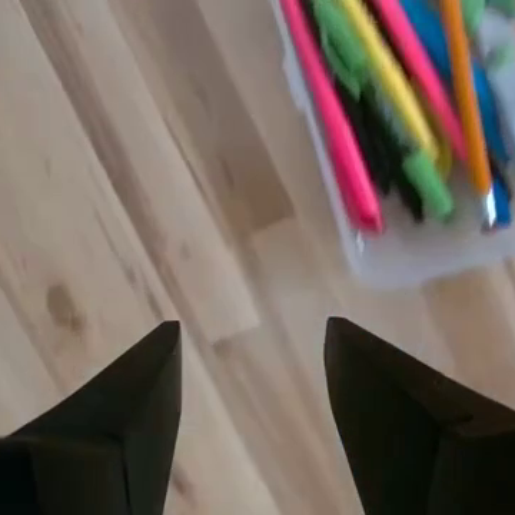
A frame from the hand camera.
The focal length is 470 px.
Prompt: Someone sees this photo reflected in a mirror. Which half, right or left, should they look at to find the pink pen near (x=349, y=169)?
(a) left (b) right
Response: (a)

Prompt: To get the pink pen near (x=349, y=169) centred in the shot as soon as possible, should the camera turn left or right?
(a) left (b) right
Response: (b)

